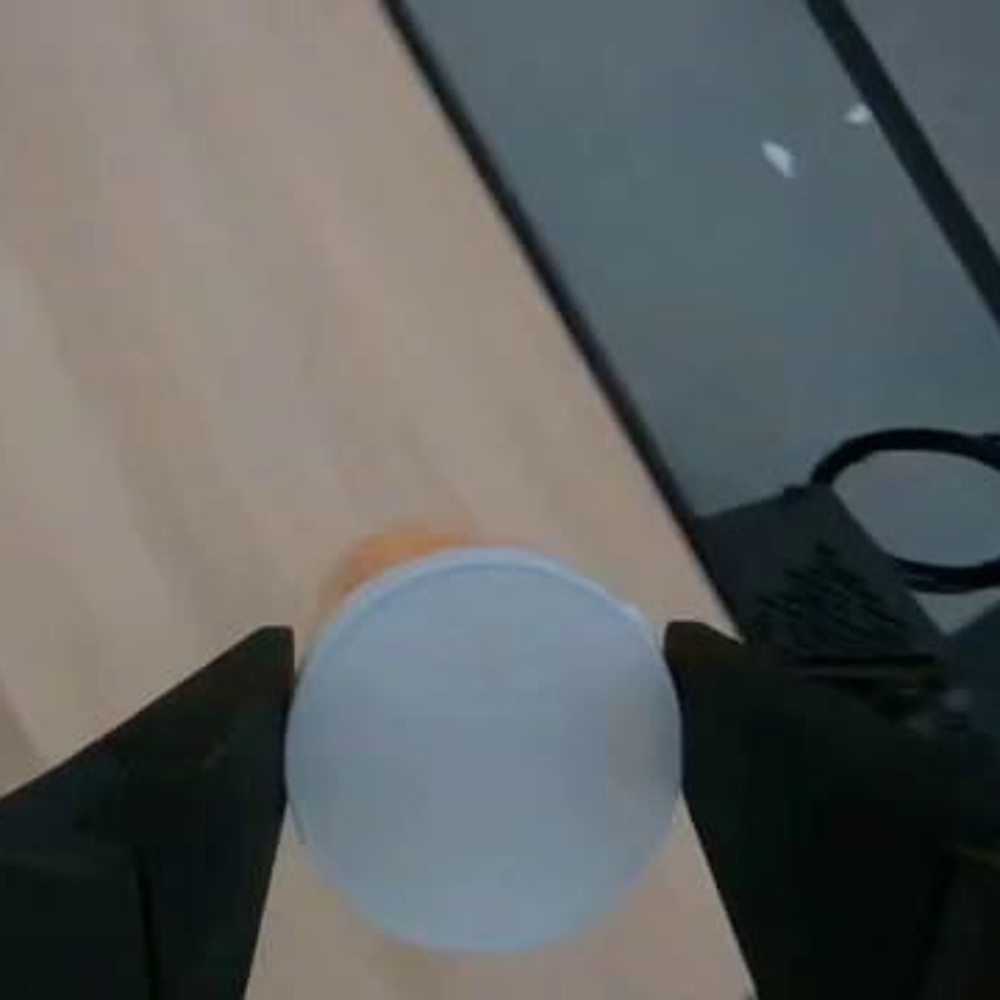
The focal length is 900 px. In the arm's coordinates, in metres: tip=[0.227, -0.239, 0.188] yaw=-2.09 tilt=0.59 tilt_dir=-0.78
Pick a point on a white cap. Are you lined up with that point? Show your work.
White cap: pixel (473, 737)
Going straight down, the gripper lands at: (474, 657)
Gap right in the image: about -0.003 m
Gap up in the image: about -0.009 m
Image right, in the arm's axes = (cos(yaw), sin(yaw)) = (cos(-2.09), sin(-2.09)) = (-0.496, -0.868)
Image up, in the arm's axes = (-sin(yaw), cos(yaw)) = (0.868, -0.496)
Move = gap right * image right + gap up * image up = -0.003 * (-0.496, -0.868) + (-0.009) * (0.868, -0.496) = (-0.006, 0.007) m
Target = tip + move = (0.227, -0.239) + (-0.006, 0.007) = (0.221, -0.232) m
Length of the move = sqrt((-0.006)^2 + 0.007^2) = 0.009 m
Lined up (within 0.02 m)? 0.009 < 0.02, so yes
